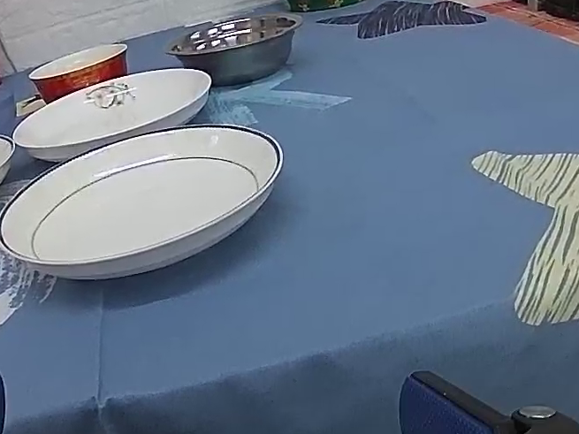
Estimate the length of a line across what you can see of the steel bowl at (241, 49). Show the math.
True size ≈ 11.0 cm
Opposite edges: (181, 61), (291, 40)
Apparent size = √((291 − 181)² + (61 − 40)²) = 112 px
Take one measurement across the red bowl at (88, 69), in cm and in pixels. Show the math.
True size ≈ 9.8 cm
Opposite edges: (35, 87), (125, 54)
Apparent size = √((125 − 35)² + (87 − 54)²) = 96 px
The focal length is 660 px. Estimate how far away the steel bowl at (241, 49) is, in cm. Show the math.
Depth = focal length × true size ÷ apparent size = 660 × 11.0 ÷ 112 = 64.8 cm
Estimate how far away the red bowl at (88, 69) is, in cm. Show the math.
Depth = focal length × true size ÷ apparent size = 660 × 9.8 ÷ 96 = 67.4 cm
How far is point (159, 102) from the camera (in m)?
0.616
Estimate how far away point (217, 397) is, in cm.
26.6
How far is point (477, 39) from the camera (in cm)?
62.4
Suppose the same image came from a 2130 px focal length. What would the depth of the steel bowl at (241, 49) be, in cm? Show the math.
Depth = focal length × true size ÷ apparent size = 2130 × 11.0 ÷ 112 = 209.2 cm
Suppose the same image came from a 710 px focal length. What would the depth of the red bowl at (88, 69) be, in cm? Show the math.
Depth = focal length × true size ÷ apparent size = 710 × 9.8 ÷ 96 = 72.5 cm
